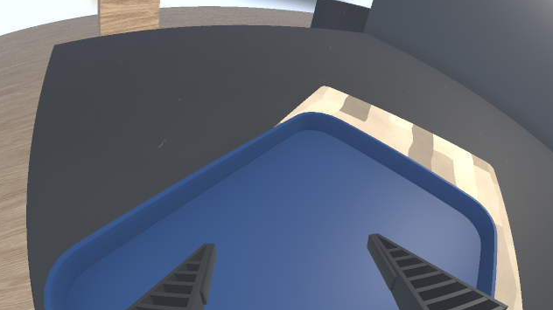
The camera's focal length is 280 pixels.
Question: Identify whichever of the tray @ 285,228 and the spot at pixel 322,192 lies farther from the camera.
Answer: the spot at pixel 322,192

Question: How far away does the spot at pixel 336,114 sit from the point where this was shot in mm?
Answer: about 309 millimeters

Question: Say the depth of the spot at pixel 19,200. [mm]
Answer: about 751 millimeters

Question: I want to know how far the spot at pixel 208,48 is from the camera. [mm]
Answer: about 414 millimeters

Question: closest to cam between the spot at pixel 146,33 and the spot at pixel 434,150?
Answer: the spot at pixel 434,150

Question: From the camera, how far is the spot at pixel 114,126 in mm?
Answer: about 218 millimeters

